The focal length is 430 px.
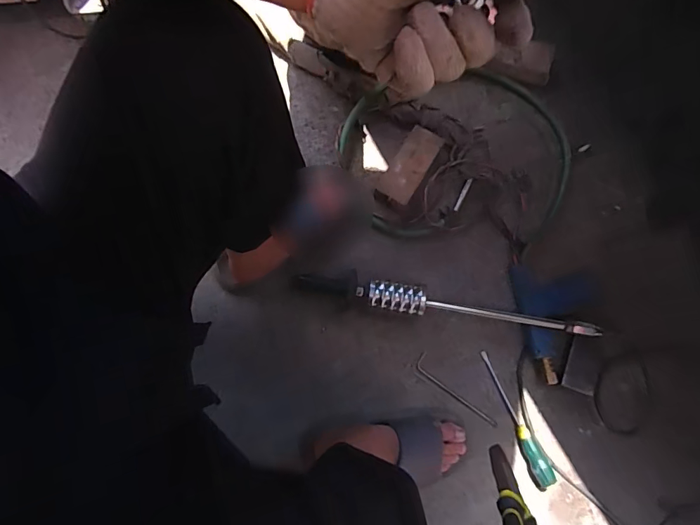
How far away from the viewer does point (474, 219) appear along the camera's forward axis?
0.801m

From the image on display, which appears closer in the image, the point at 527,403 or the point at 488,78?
the point at 527,403

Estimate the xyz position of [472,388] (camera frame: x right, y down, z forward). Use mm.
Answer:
(215, 221, 753)

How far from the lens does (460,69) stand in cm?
27.7

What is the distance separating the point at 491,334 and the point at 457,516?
311 mm

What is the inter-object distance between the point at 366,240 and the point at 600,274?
42.6 centimetres

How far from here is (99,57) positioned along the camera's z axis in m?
0.382

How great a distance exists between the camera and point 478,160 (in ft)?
2.635

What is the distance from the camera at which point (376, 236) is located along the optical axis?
2.617 feet

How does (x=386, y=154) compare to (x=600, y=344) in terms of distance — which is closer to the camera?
(x=600, y=344)

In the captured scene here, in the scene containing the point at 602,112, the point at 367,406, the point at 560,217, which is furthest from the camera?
the point at 602,112

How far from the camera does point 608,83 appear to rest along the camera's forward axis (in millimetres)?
984

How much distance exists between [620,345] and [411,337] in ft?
1.182

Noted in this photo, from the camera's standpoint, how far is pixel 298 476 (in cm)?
43.4

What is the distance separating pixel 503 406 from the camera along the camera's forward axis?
2.456 feet

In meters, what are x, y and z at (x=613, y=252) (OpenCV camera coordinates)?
(0.479, -0.019, 0.782)

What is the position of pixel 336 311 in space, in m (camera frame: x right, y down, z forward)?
(-0.024, 0.086, 0.754)

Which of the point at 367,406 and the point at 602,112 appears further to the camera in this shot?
the point at 602,112

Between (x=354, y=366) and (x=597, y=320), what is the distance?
43.2cm

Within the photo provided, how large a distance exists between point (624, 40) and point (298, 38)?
2.412ft

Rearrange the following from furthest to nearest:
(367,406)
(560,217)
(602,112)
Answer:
(602,112) > (560,217) > (367,406)

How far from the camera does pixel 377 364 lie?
29.70 inches

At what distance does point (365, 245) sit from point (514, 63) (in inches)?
17.55
